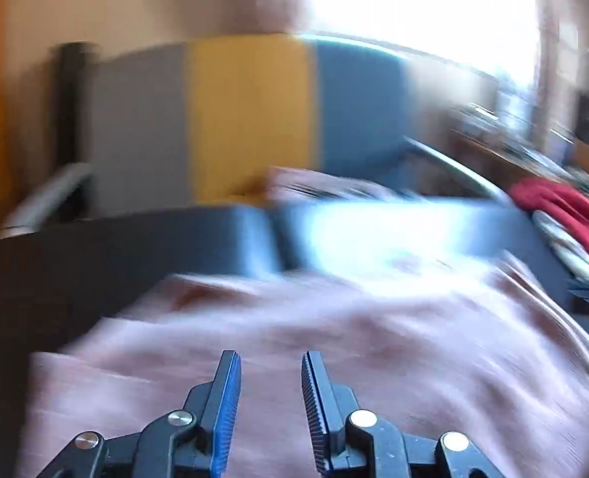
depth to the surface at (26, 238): 38.9 centimeters
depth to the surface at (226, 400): 8.3 centimeters
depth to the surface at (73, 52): 66.2 centimeters
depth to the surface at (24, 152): 82.3 centimeters
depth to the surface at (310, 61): 91.3 centimeters
